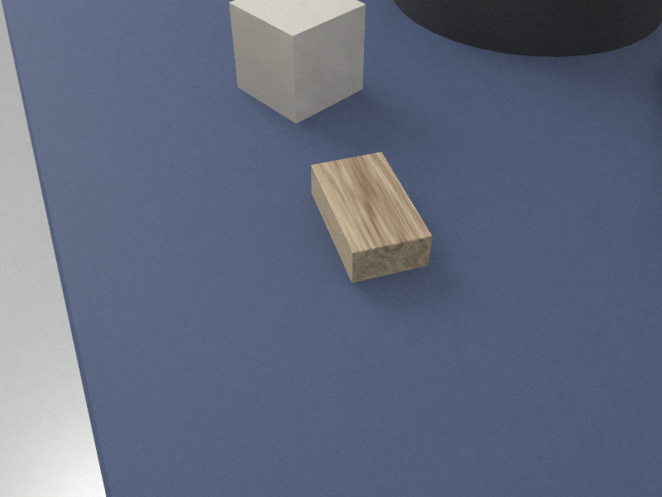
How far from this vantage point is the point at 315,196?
33.8 centimetres

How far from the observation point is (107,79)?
424mm

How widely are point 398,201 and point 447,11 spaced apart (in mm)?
192

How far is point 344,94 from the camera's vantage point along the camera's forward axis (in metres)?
0.406

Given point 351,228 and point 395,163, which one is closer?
point 351,228

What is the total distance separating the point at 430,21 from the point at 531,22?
0.067 meters

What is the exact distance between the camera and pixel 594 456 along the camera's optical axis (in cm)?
24.4

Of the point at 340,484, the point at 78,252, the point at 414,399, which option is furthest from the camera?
the point at 78,252

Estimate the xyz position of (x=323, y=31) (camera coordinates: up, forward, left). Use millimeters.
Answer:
(113, 367, 4)

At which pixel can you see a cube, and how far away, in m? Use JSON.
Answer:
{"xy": [299, 52], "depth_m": 0.363}

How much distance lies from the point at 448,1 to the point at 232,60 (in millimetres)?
140

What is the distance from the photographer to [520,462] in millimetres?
242

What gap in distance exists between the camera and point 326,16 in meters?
0.369

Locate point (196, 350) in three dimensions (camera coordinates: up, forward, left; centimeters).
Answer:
(-4.0, 27.7, 5.3)

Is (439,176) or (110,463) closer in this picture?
(110,463)

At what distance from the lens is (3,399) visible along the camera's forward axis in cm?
132.9

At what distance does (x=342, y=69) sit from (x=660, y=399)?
23.4 cm

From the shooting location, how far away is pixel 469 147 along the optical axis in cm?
37.4
